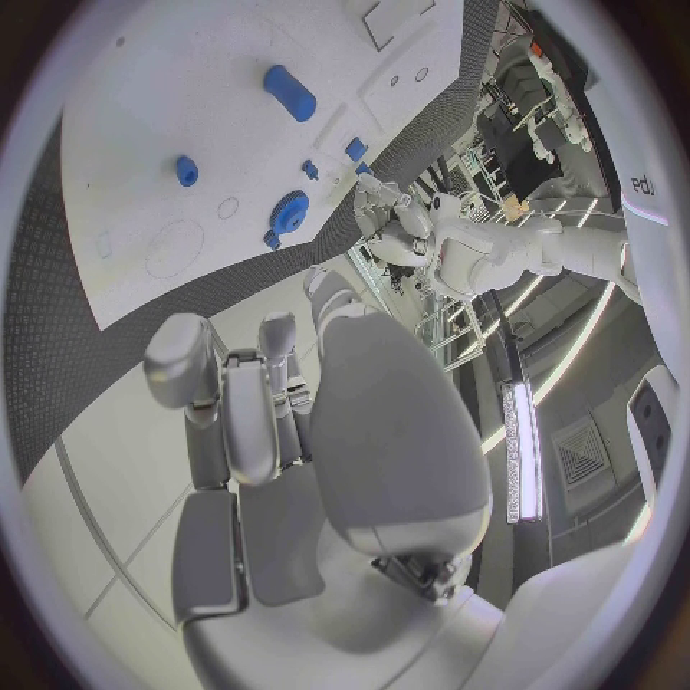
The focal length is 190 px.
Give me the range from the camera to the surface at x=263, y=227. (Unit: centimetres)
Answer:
24.2 centimetres.
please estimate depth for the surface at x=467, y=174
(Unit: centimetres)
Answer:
215.4 centimetres.
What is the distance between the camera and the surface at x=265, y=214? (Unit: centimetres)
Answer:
22.3 centimetres.
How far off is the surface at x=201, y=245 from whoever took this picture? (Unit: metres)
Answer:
0.171 metres.
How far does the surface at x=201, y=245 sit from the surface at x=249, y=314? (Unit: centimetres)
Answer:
100.7 centimetres.
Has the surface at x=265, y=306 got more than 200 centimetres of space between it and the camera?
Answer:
No.
